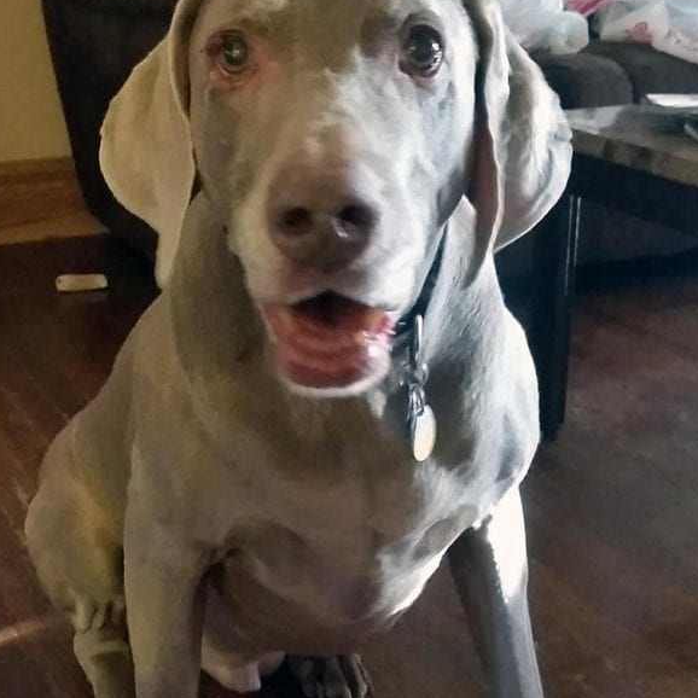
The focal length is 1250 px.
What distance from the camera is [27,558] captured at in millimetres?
1771

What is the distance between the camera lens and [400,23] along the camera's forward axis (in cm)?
97

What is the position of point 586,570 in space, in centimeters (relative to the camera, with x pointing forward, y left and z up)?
(175, -33, -31)

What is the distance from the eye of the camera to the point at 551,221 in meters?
1.99

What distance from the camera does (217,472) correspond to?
1.10m

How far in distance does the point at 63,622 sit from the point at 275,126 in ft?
3.06

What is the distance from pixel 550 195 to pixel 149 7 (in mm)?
1484

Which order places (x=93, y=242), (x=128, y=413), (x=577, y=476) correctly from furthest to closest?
1. (x=93, y=242)
2. (x=577, y=476)
3. (x=128, y=413)

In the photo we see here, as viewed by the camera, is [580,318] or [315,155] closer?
[315,155]

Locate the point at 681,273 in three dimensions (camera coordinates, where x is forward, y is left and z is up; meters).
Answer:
(2.96, -0.78, 0.18)

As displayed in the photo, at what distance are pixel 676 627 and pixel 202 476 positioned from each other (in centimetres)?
80

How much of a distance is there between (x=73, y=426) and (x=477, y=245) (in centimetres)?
64

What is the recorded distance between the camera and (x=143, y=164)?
1118 mm

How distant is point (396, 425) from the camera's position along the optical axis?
1.07 metres

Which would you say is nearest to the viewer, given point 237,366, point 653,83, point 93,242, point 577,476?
point 237,366

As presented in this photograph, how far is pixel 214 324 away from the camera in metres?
1.08

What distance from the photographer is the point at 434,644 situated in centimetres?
159

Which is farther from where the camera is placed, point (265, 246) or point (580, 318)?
point (580, 318)

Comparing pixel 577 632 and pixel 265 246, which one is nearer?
pixel 265 246

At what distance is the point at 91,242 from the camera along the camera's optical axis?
3205 millimetres

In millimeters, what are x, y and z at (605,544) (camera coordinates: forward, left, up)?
(1816, -371, -282)

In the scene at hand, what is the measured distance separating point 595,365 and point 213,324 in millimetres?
1480

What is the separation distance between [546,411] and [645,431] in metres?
0.20
